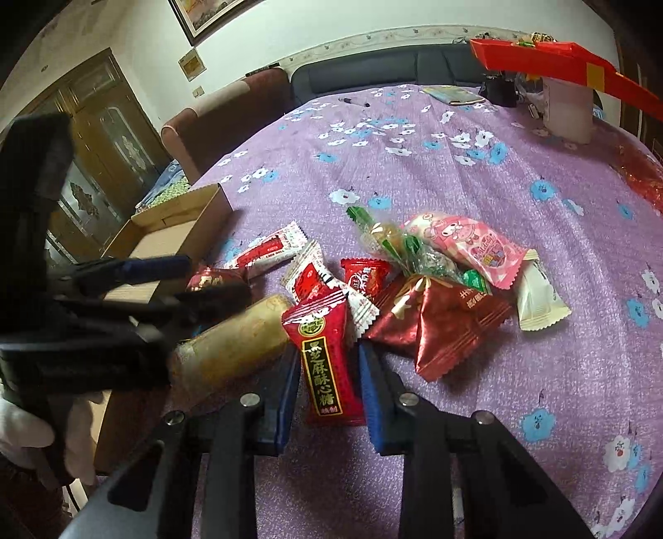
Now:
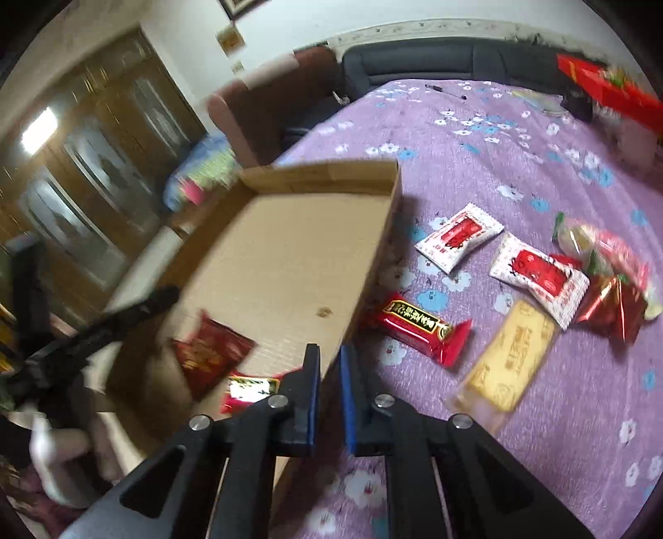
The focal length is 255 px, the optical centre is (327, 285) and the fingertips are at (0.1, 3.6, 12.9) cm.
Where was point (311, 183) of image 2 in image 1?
[176, 215]
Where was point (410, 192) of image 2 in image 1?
[250, 215]
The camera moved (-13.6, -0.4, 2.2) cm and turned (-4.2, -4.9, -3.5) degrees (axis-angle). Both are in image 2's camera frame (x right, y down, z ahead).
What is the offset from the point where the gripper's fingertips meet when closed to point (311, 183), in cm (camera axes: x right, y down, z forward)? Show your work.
Match in image 1: (176, 215)
Lens distortion: too large to triangulate
Depth ≈ 26.7 cm
Right of the camera ≈ -1.7 cm
Down from the camera ≈ -11.4 cm
From the fingertips = (right, down, depth) - fingertips = (-1.7, -11.4, 26.7) - (0.1, 3.6, 12.9) = (-1.8, -15.0, 13.8) cm
Is that point where the fingertips would close? no
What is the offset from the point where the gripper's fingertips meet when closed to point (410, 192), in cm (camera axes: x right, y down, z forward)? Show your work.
Match in image 1: (250, 215)
Lens distortion: too large to triangulate
Depth ≈ 23.2 cm
Right of the camera ≈ 8.2 cm
Down from the camera ≈ -9.3 cm
From the fingertips = (right, down, depth) - fingertips = (8.2, -9.3, 23.2) - (0.1, 3.6, 12.9) = (8.1, -12.9, 10.3) cm
Is that point where the fingertips would close? no
